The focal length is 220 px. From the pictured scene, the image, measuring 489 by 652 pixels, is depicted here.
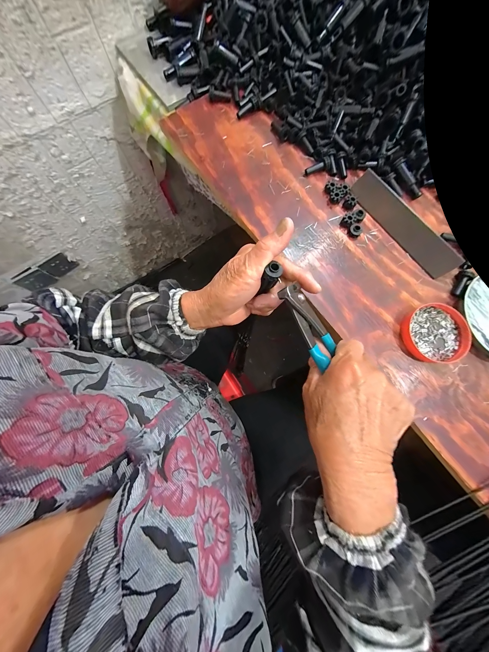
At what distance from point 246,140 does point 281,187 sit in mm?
110

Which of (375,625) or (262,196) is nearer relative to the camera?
(375,625)

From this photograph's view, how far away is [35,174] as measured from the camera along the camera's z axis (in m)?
0.521

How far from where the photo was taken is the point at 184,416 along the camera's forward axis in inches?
8.48

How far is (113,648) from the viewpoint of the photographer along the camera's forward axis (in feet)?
0.287

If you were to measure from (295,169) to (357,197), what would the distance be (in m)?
0.112

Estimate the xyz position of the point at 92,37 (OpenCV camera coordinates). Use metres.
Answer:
(-0.288, -0.547, 0.410)

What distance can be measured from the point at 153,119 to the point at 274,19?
0.267 meters

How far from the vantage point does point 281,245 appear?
19.8 cm

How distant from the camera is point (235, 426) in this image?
0.365m

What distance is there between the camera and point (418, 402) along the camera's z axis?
0.289 m

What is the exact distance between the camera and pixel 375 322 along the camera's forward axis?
1.016 feet

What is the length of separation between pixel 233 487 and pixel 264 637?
9.6 cm

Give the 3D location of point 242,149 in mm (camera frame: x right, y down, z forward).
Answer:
(-3, -298, 367)

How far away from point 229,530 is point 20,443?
0.179 metres

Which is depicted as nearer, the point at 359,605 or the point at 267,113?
the point at 359,605

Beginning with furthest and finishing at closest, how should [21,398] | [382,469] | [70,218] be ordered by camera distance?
[70,218], [382,469], [21,398]

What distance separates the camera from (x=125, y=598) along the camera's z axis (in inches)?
4.62

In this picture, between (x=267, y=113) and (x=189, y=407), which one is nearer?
(x=189, y=407)

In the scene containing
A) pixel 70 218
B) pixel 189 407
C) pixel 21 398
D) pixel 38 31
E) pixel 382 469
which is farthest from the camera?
pixel 70 218

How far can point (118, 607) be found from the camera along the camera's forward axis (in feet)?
0.305

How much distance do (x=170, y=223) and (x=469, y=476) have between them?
1.061m

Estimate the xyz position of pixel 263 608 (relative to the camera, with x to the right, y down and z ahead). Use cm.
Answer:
(1.6, 23.3, 17.9)
